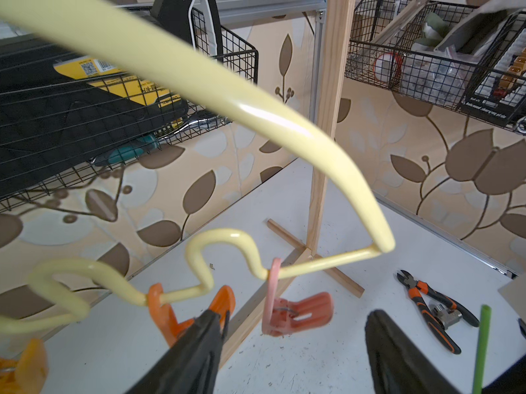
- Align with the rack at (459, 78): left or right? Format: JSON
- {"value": "right"}
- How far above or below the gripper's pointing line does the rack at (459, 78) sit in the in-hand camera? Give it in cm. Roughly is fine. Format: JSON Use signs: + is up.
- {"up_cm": 9}
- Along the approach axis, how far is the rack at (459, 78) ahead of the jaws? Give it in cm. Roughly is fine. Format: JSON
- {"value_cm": 30}
